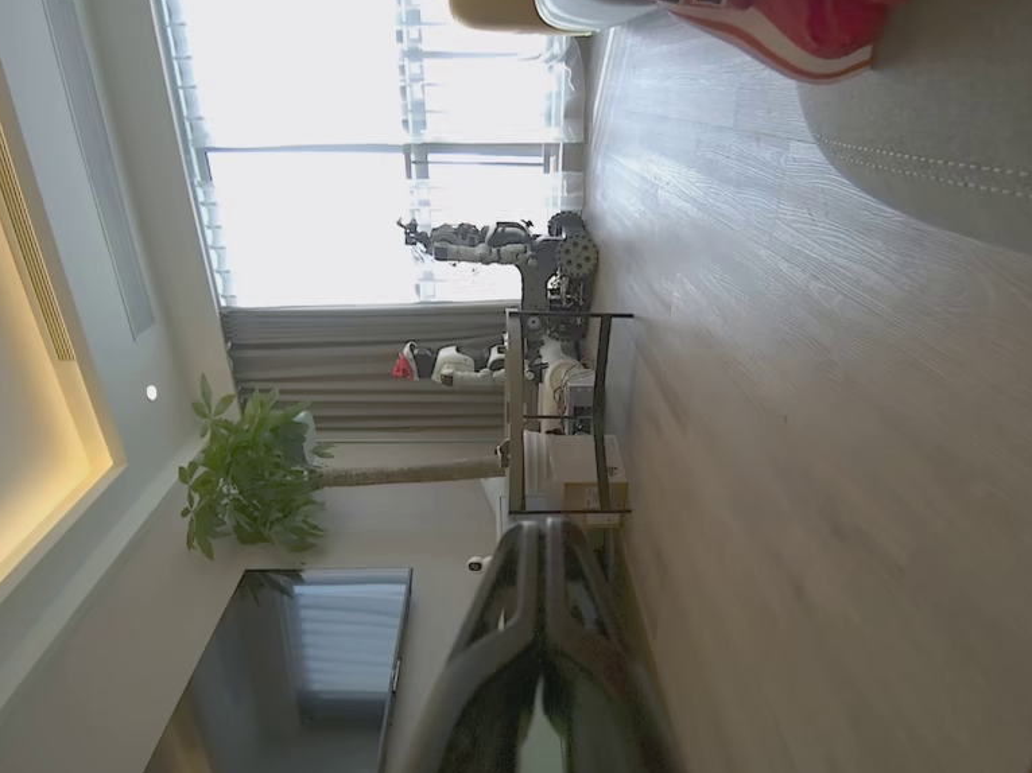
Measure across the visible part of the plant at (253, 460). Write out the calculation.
Physical size ~ 87.5 cm
Edges: (247, 543), (259, 390)
Apparent size = sqrt((259 - 247)**2 + (543 - 390)**2) = 153 px
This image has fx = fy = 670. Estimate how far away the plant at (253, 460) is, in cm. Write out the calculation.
Distance = focal length * physical size / apparent size = 670 * 87.5 / 153 = 383.2 cm
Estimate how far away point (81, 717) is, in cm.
271.4
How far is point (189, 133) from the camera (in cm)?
367.6
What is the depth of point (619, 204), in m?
2.62
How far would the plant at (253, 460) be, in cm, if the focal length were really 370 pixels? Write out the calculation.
Distance = focal length * physical size / apparent size = 370 * 87.5 / 153 = 211.6 cm
